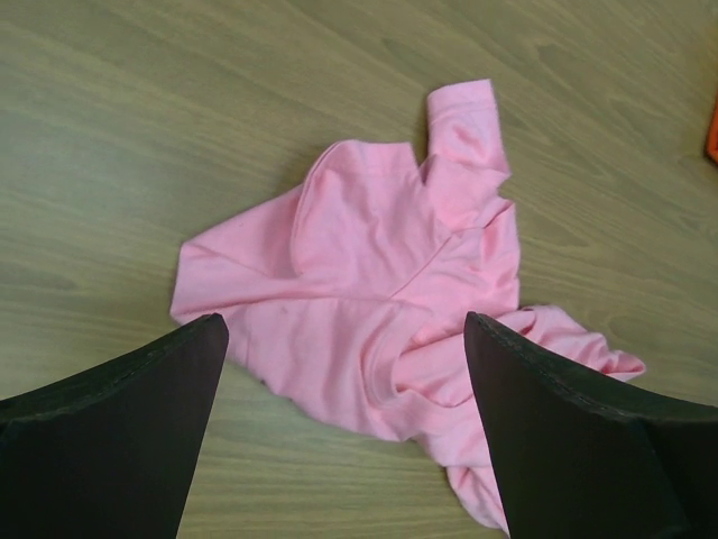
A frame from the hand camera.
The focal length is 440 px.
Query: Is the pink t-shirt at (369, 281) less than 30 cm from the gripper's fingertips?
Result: Yes
